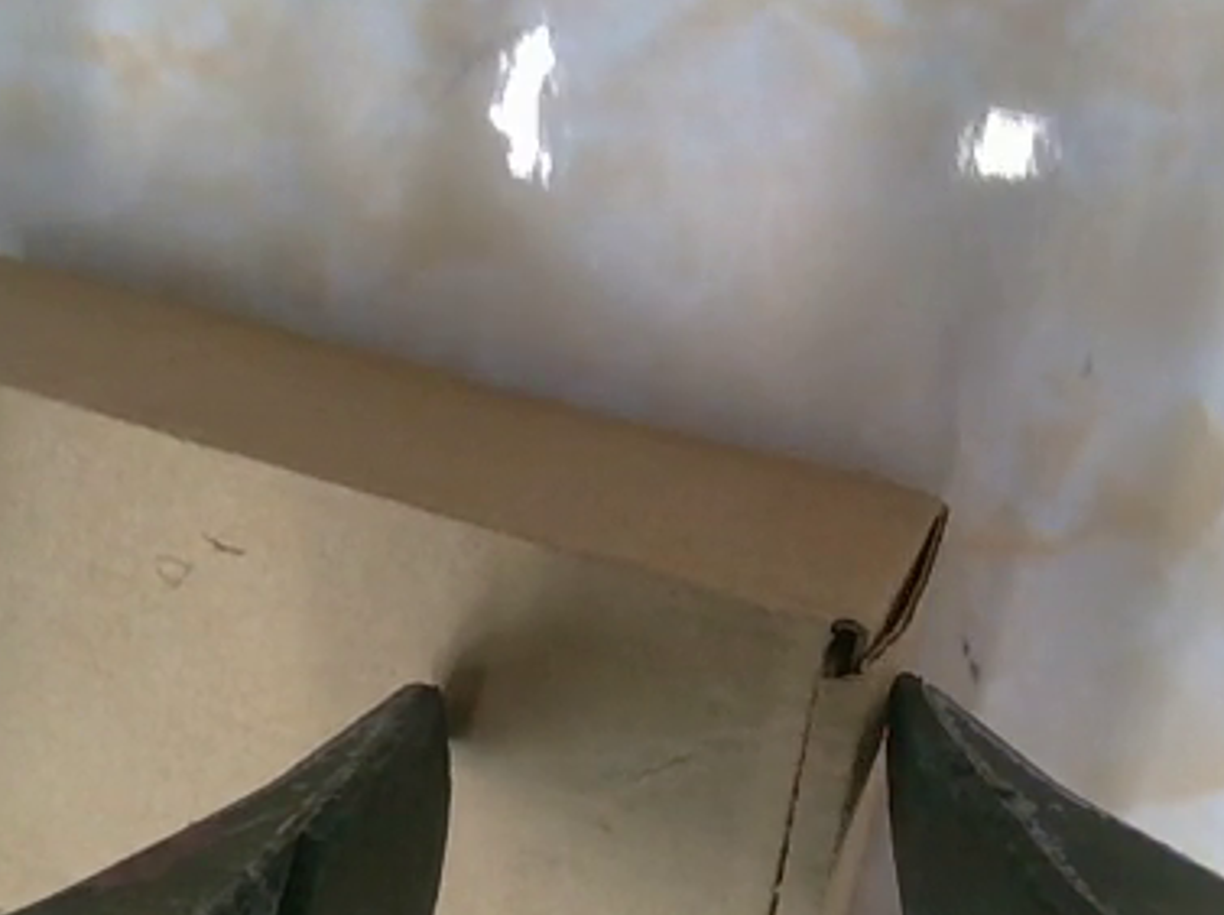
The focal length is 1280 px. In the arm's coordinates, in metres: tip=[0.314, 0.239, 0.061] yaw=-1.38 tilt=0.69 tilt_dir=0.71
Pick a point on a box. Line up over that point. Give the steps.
Box: pixel (141, 536)
Where the gripper would land: (669, 712)
Offset right in the image: about -0.067 m
Offset up in the image: about 0.016 m
Image right, in the arm's axes = (cos(yaw), sin(yaw)) = (cos(-1.38), sin(-1.38)) = (0.190, -0.982)
Image up, in the arm's axes = (-sin(yaw), cos(yaw)) = (0.982, 0.190)
Move = offset right * image right + offset up * image up = -0.067 * (0.190, -0.982) + 0.016 * (0.982, 0.190) = (0.003, 0.069) m
Goal = tip + move = (0.314, 0.239) + (0.003, 0.069) = (0.317, 0.308) m
Length of the move = sqrt(0.003^2 + 0.069^2) = 0.069 m
Lined up already (within 0.02 m)? 0.069 >= 0.02, so no
